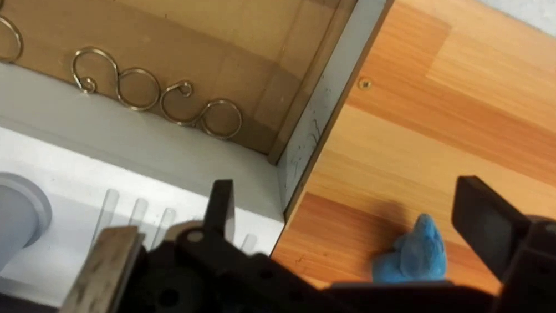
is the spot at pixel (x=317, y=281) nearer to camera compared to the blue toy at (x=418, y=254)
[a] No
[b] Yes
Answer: a
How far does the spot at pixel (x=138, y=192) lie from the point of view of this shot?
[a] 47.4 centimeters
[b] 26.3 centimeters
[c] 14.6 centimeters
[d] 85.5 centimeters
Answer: b
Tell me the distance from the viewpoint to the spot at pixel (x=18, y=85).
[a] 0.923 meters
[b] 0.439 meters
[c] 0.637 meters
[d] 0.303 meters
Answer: d
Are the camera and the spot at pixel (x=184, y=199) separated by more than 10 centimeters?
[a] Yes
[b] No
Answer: a
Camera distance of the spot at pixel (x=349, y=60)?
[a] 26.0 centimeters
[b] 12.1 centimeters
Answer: a
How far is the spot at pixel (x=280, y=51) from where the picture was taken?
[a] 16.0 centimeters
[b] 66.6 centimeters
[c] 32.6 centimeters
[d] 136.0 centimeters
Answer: c
